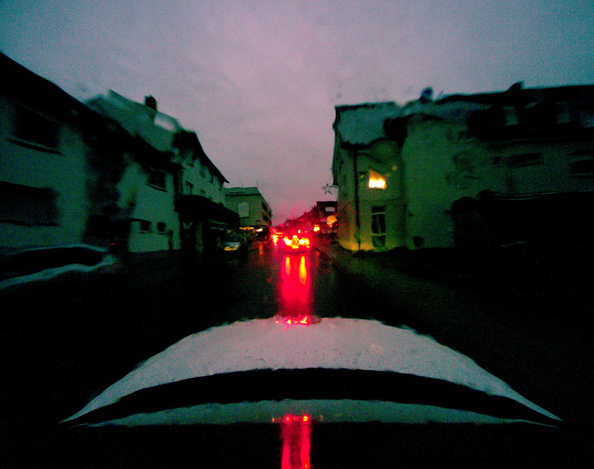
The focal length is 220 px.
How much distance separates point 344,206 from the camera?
16.2 m

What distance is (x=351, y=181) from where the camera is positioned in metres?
14.0

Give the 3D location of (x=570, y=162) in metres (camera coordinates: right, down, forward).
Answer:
(15.60, -4.08, 12.90)

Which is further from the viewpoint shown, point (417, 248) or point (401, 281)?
point (417, 248)

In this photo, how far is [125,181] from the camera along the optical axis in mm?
12533

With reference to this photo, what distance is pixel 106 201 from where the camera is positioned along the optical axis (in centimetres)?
1134

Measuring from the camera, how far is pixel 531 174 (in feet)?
43.0

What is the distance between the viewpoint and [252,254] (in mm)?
54516

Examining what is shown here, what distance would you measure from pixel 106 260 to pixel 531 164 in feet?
67.1

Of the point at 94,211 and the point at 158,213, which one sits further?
the point at 158,213

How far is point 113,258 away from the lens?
19.2 ft

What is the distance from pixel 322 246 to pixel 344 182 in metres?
9.42

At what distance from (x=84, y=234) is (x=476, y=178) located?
20.7 m

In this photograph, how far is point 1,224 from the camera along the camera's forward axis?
7.24 m

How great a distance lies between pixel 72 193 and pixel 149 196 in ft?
16.5

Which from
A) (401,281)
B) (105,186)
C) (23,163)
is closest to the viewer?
(401,281)

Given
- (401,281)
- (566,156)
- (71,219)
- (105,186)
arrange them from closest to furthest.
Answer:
(401,281), (71,219), (105,186), (566,156)

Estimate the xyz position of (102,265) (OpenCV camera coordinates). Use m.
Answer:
(-4.89, 0.78, 5.47)

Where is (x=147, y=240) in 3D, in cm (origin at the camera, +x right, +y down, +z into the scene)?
(-973, 46, 1408)

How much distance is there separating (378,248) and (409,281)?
794cm

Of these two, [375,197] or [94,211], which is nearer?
[94,211]

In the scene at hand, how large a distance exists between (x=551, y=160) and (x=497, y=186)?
3261 mm

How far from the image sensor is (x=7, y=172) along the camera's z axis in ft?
24.3
